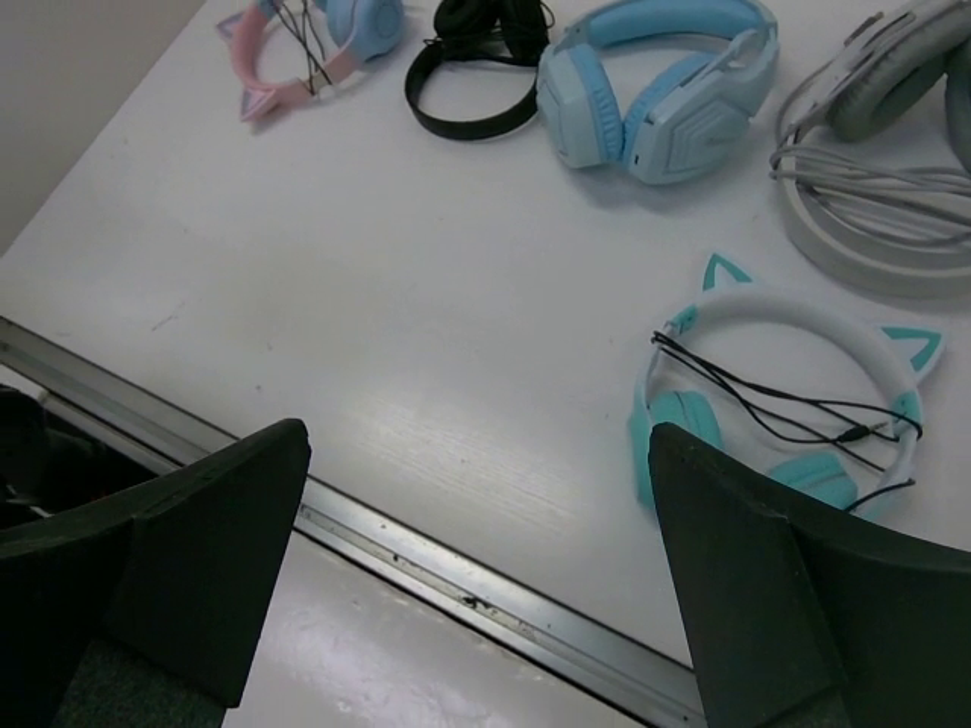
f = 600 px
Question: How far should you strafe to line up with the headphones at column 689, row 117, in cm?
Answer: Close to 15 cm right.

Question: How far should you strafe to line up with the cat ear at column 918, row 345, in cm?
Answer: Close to 29 cm right.

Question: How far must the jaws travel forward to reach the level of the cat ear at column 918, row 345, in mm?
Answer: 187 mm more.

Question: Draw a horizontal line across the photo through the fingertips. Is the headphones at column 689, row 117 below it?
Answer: No.

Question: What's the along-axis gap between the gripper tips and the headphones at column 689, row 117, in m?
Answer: Looks like 0.35 m.

